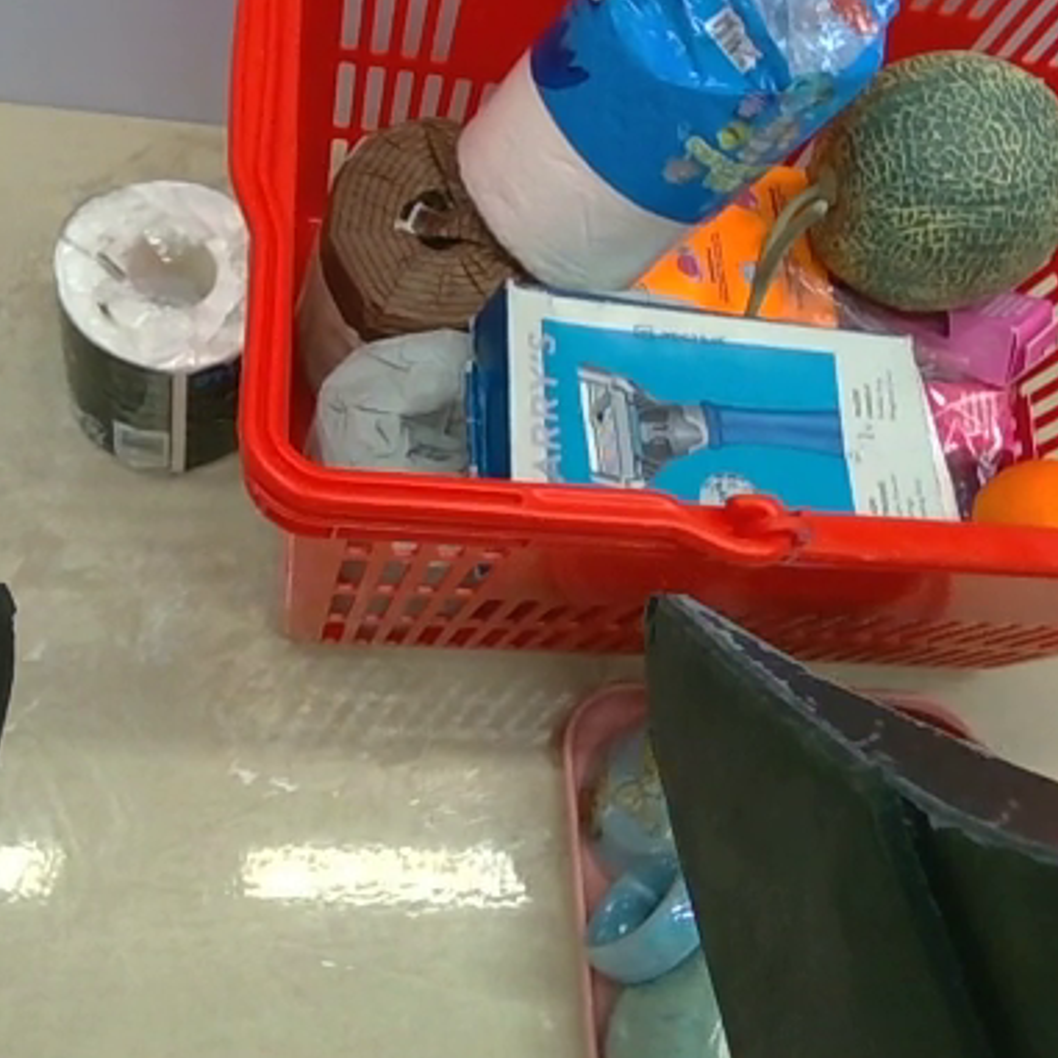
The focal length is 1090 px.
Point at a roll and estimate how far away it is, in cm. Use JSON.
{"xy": [154, 254], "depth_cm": 46.6}
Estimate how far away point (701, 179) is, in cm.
43.2
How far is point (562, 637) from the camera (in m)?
0.488
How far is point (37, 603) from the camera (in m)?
0.494
